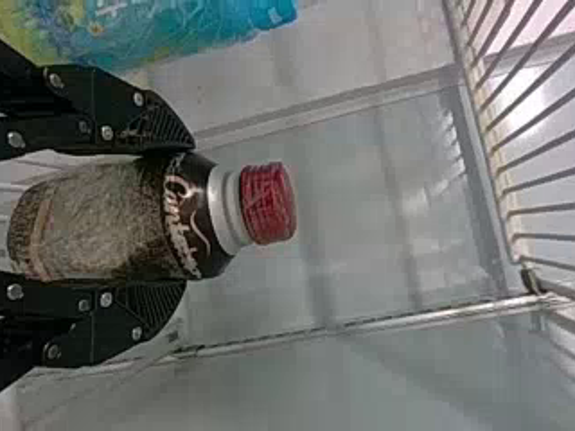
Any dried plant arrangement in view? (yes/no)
No

